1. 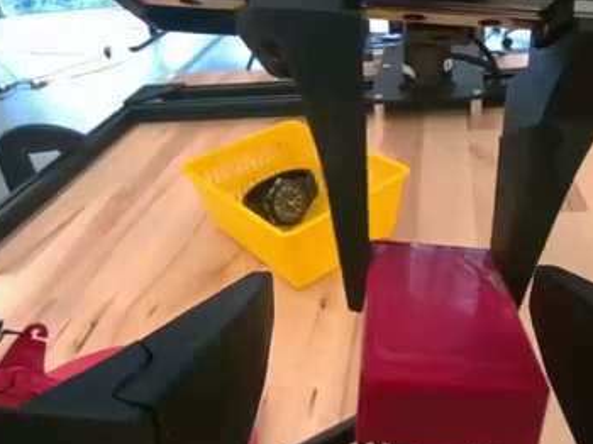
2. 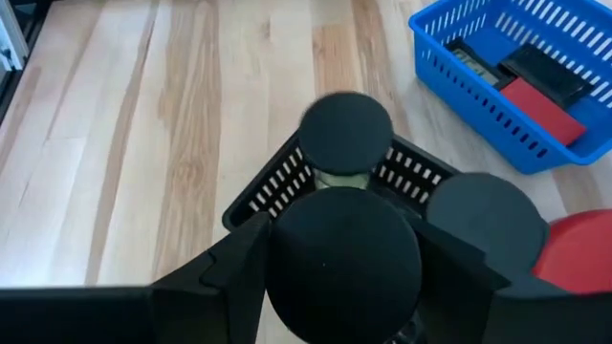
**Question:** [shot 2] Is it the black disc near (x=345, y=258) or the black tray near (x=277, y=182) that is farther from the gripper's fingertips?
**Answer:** the black tray

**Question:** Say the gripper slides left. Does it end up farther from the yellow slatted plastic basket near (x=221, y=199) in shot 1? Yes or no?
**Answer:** no

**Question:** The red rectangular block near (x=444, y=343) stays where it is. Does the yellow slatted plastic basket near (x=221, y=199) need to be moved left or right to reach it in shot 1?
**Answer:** right

